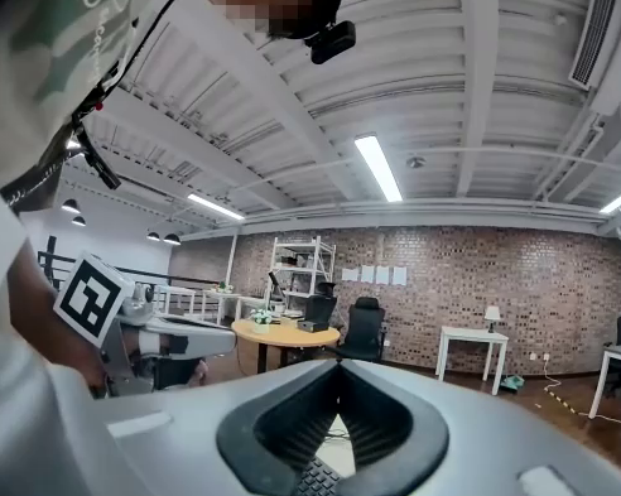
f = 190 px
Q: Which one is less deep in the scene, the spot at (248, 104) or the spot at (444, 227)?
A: the spot at (248, 104)
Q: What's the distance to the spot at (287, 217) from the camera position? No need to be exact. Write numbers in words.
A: thirteen feet
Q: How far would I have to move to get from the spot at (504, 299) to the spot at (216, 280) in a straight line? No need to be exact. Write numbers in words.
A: twenty-one feet
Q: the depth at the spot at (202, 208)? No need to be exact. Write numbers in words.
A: sixteen feet
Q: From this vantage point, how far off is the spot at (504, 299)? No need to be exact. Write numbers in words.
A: six feet
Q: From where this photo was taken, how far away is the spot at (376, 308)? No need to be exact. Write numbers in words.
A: eight feet
